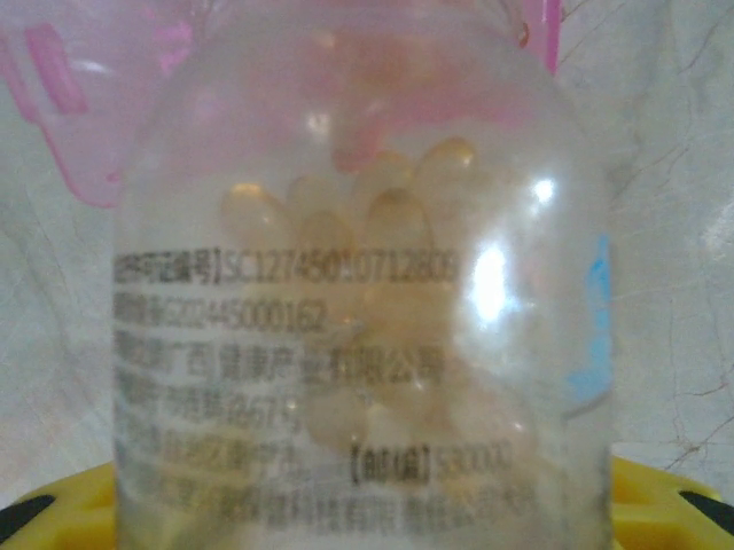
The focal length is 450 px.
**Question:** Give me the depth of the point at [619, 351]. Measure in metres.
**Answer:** Roughly 0.106 m.

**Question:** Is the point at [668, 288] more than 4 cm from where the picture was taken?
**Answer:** Yes.

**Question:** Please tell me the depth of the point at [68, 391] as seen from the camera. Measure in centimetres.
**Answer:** Roughly 19.6 cm.

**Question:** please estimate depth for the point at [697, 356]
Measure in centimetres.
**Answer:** Roughly 10.1 cm.

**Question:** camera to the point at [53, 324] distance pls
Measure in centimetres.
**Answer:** Roughly 17.2 cm.

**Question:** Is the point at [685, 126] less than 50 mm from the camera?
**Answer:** No.

